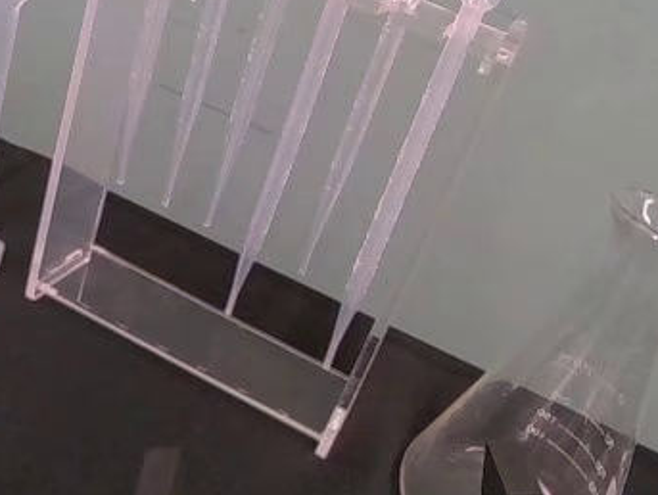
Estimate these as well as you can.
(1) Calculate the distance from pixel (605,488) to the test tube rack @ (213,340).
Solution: 17.5 cm
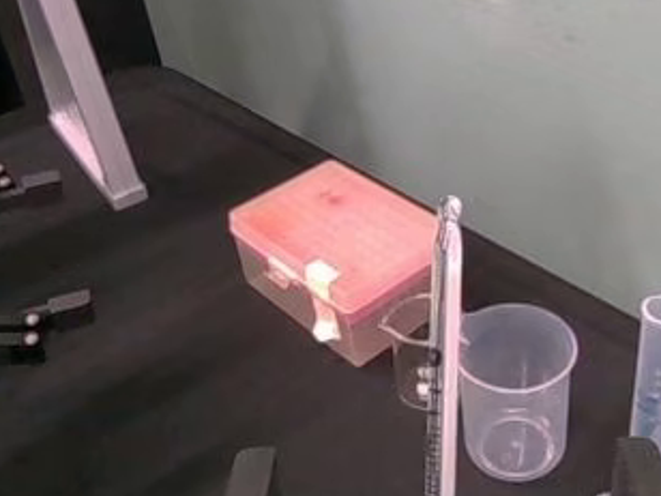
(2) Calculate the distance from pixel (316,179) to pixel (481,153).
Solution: 46.1 cm
